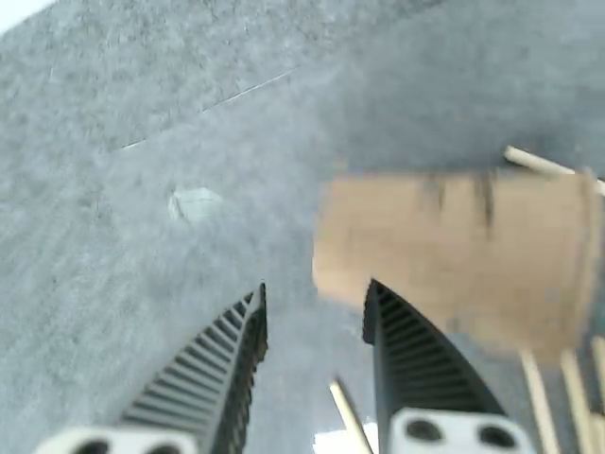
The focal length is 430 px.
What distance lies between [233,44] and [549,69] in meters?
0.153

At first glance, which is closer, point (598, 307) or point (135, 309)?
point (598, 307)

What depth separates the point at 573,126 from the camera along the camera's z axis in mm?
186

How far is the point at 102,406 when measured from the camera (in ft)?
0.798

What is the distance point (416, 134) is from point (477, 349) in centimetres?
10.3

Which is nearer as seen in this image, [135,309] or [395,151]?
[395,151]

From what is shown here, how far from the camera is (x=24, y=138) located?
0.856ft

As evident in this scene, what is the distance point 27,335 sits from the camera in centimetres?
25.7

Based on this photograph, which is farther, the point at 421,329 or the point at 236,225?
the point at 236,225

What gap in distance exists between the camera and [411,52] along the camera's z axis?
20.4 cm

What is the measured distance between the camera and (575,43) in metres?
0.186

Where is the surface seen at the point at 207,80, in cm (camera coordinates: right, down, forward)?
(-5.0, -7.9, 23.1)

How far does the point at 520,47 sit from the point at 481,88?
0.024 metres

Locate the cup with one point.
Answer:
(454, 255)

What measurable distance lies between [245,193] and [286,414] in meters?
0.115

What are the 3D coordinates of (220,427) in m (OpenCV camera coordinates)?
(-0.015, 0.037, 0.080)

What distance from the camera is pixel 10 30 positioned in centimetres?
26.7

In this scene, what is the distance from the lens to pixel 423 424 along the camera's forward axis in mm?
74
